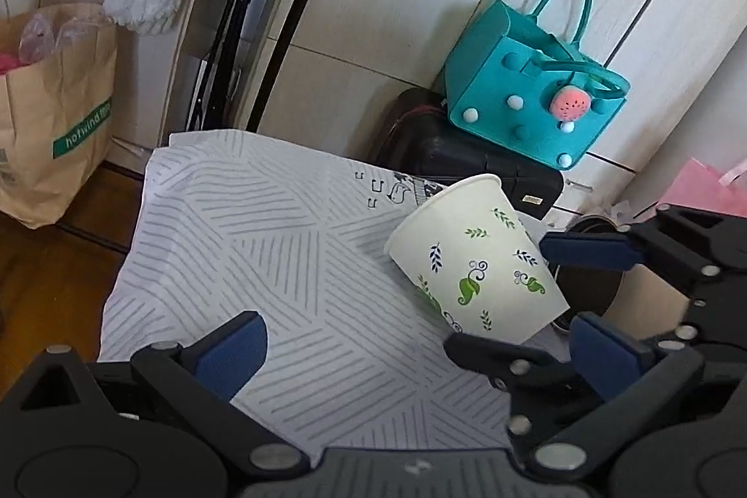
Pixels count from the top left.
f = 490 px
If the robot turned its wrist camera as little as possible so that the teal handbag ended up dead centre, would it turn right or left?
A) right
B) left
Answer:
A
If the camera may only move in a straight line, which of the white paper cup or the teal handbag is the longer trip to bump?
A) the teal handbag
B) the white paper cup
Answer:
A
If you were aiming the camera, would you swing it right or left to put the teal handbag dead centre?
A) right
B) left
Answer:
A
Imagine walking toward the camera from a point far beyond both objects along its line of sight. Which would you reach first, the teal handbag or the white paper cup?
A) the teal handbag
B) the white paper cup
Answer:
A
